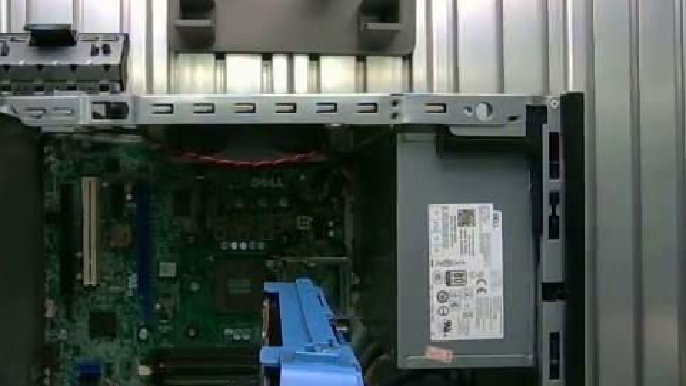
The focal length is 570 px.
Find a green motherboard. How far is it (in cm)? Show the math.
Pixel: (166, 242)
Endpoints: (46, 283), (350, 283)
Apparent size = 350 − 46 = 304 px
True size ≈ 24.5 cm
Depth = focal length × true size ÷ apparent size = 570 × 24.5 ÷ 304 = 45.9 cm
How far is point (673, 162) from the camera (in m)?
0.484
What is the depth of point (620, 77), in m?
0.484
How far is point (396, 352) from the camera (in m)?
0.326
